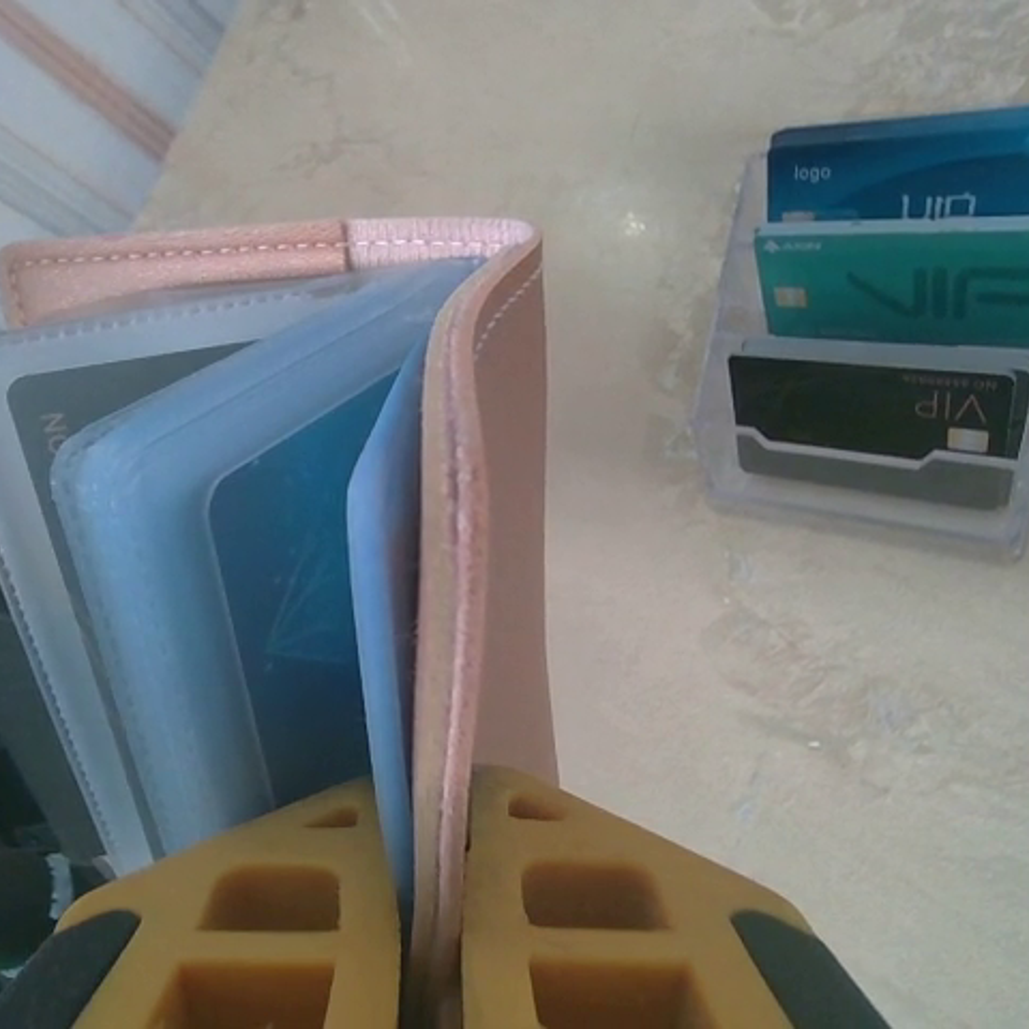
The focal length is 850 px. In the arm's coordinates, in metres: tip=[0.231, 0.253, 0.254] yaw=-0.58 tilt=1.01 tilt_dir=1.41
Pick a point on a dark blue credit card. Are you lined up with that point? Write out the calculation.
Dark blue credit card: pixel (284, 592)
Going straight down, the gripper lands at: (836, 857)
Offset right in the image ≈ -0.003 m
Offset up in the image ≈ 0.019 m
Image right, in the arm's axes = (cos(yaw), sin(yaw)) = (cos(-0.58), sin(-0.58)) = (0.836, -0.548)
Image up, in the arm's axes = (-sin(yaw), cos(yaw)) = (0.548, 0.836)
Move = offset right · image right + offset up · image up = -0.003 · (0.836, -0.548) + 0.019 · (0.548, 0.836) = (0.008, 0.018) m
Target = tip + move = (0.231, 0.253) + (0.008, 0.018) = (0.239, 0.271) m
Distance to move = √(0.008² + 0.018²) = 0.01970 m
Lined up (within 0.02 m)? 0.01970 < 0.02, so yes
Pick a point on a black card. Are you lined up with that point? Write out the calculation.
Black card: pixel (888, 397)
Going straight down, the gripper lands at: (836, 857)
Offset right in the image ≈ 0.048 m
Offset up in the image ≈ 0.135 m
Image right, in the arm's axes = (cos(yaw), sin(yaw)) = (cos(-0.58), sin(-0.58)) = (0.836, -0.548)
Image up, in the arm's axes = (-sin(yaw), cos(yaw)) = (0.548, 0.836)
Move = offset right · image right + offset up · image up = 0.048 · (0.836, -0.548) + 0.135 · (0.548, 0.836) = (0.114, 0.087) m
Target = tip + move = (0.231, 0.253) + (0.114, 0.087) = (0.345, 0.340) m
Distance to move = √(0.114² + 0.087²) = 0.143 m
Lined up (within 0.02 m)? 0.143 ≥ 0.02, so no
